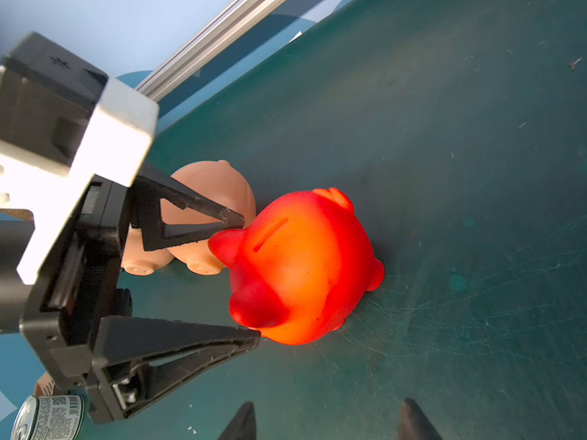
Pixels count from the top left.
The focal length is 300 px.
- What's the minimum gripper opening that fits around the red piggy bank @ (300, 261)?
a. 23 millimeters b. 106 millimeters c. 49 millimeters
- b
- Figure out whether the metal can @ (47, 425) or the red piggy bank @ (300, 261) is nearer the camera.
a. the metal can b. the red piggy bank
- b
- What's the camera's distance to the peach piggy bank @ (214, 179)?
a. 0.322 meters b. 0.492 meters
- a
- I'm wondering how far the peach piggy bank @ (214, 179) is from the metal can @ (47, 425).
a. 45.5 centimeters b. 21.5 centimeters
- a
